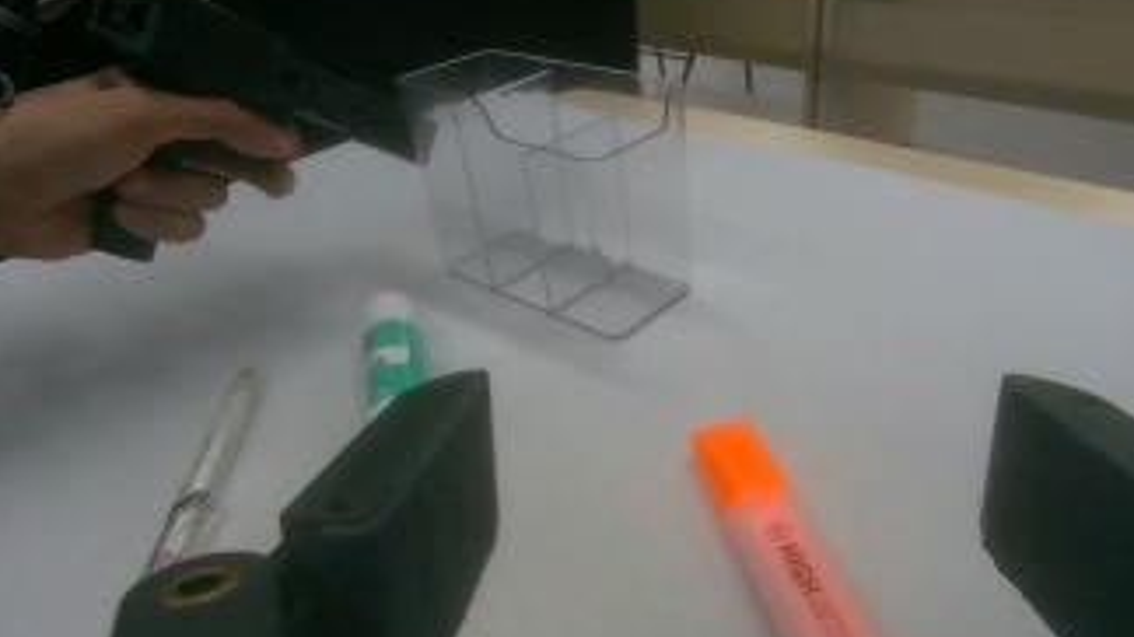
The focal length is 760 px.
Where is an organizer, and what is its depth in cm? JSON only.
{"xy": [575, 253], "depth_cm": 34.3}
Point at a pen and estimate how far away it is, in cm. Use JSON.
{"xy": [190, 526], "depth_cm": 25.8}
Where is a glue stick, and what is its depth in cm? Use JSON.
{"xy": [390, 341], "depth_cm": 31.1}
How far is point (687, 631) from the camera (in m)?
0.223
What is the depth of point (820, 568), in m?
0.220
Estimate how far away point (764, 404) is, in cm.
30.7
